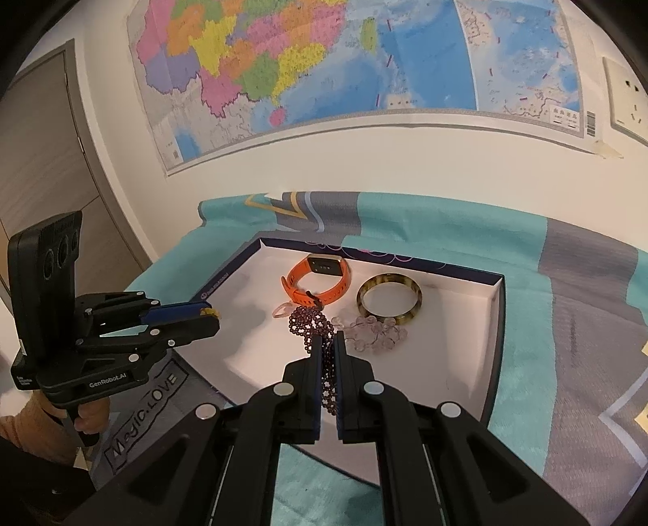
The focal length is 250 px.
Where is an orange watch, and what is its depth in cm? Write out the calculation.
Location: (320, 264)
Edge pixels: (292, 301), (344, 260)
Apparent size = sqrt((344 - 292)^2 + (301 - 260)^2) = 66 px
Physical size ≈ 6.8 cm
Distance from the camera = focal length * physical size / apparent size = 250 * 6.8 / 66 = 25.8 cm
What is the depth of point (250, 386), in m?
0.19
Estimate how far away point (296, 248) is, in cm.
30.5
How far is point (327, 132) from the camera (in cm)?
30.0
